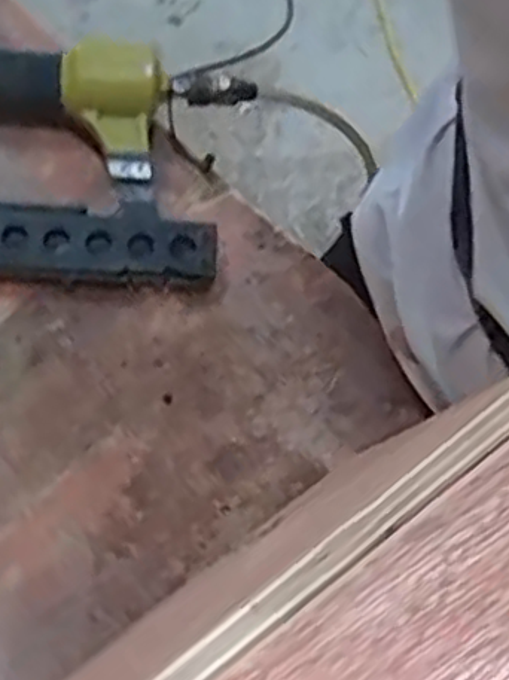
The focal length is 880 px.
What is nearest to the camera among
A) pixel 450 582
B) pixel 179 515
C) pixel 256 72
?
pixel 450 582

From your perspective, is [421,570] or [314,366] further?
[314,366]

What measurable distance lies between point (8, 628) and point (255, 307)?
0.886ft

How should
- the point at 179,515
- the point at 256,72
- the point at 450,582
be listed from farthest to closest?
the point at 256,72 > the point at 179,515 > the point at 450,582

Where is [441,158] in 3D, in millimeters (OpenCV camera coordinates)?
(89, -88, 443)

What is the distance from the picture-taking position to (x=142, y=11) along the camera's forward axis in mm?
1536

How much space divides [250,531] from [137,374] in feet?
0.426

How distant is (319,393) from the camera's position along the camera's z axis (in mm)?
609

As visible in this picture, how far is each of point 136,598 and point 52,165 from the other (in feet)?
1.018

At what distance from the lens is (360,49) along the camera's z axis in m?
1.550

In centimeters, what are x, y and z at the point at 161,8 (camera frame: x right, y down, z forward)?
(-16.6, -58.1, 153.2)

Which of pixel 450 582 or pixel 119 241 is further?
pixel 119 241

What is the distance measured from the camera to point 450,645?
0.256m

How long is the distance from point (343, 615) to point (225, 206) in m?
0.420

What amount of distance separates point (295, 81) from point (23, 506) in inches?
43.96

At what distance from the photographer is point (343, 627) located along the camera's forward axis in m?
0.255

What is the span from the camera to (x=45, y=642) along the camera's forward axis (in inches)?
21.53

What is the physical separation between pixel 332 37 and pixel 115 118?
1.027 m

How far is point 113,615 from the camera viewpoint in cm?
55.8

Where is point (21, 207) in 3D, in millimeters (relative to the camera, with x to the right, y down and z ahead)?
(-162, -92, 596)

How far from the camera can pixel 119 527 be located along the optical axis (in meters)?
0.569

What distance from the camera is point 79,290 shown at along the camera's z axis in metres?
0.598
